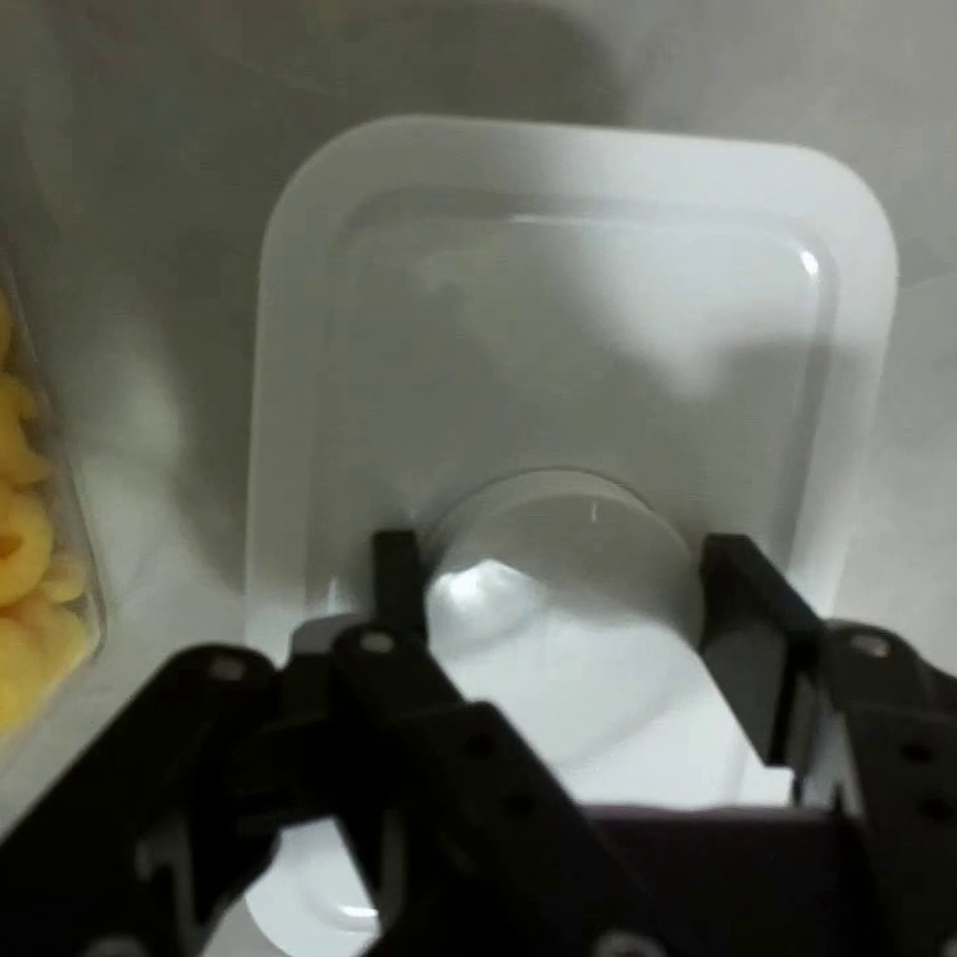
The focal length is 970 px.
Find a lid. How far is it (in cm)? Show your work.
Pixel: (577, 307)
Opposite edges: (253, 433), (855, 490)
Apparent span = √((855 − 253)² + (490 − 433)²) = 605 px
Actual span ≈ 10.9 cm
Depth = focal length × actual span / apparent span = 970 × 10.9 / 605 = 17.5 cm
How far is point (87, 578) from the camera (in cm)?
29.9
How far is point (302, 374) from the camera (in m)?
0.163
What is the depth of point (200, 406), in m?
0.290
